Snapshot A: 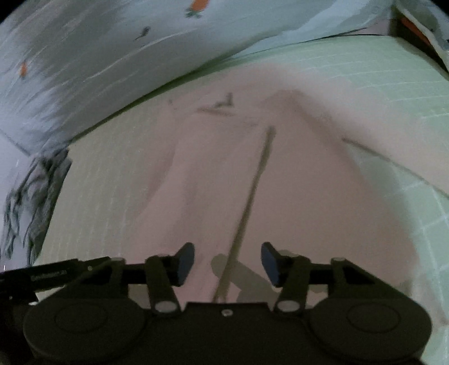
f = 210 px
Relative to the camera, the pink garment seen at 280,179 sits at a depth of 20.7cm.
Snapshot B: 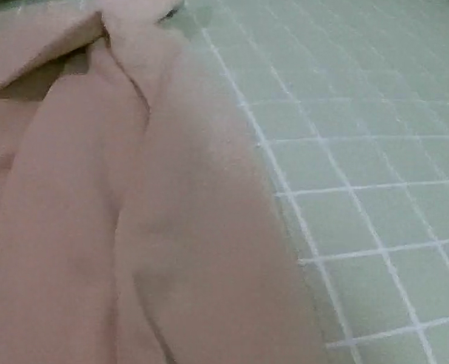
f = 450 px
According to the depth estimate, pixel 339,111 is 32.7cm from the camera.
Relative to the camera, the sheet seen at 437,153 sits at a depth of 30.4cm.
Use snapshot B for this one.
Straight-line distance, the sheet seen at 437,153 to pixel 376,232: 11.0cm.
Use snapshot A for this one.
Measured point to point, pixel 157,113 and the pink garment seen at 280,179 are 29.8cm apart.
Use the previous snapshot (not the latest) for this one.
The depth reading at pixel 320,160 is 20.7cm.
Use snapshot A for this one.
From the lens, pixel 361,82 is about 26.1cm away.
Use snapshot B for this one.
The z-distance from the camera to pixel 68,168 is 22.9cm.
